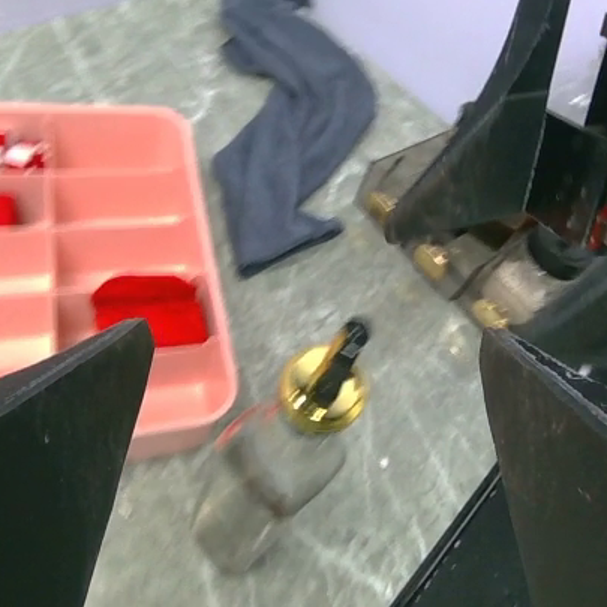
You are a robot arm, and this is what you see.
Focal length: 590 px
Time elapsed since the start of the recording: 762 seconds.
Should you shift left or right to be lined up with the bottle seen at (x=296, y=457)? left
Quick check: fingertips to the bottle seen at (x=296, y=457), along the approach axis, how far? 2.0 centimetres
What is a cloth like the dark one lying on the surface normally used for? It is normally used for wiping or drying things.
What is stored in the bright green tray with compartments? The tray is pink, not green.
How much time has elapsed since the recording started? The elapsed time is 762 seconds.
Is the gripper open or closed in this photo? It is open.
